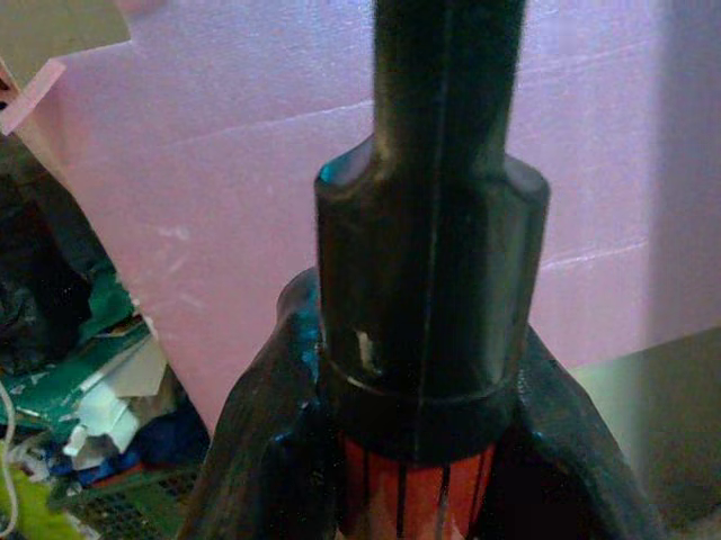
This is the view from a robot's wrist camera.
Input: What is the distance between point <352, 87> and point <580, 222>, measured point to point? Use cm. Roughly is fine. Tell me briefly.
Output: Best guess: 22 centimetres.
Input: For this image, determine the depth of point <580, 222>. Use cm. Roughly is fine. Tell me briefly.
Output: Depth: 37 centimetres.
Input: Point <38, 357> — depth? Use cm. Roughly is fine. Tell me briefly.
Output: 65 centimetres or so.
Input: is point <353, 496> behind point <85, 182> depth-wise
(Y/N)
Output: N
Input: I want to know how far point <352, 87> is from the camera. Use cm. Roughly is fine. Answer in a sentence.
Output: I'd estimate 30 centimetres.
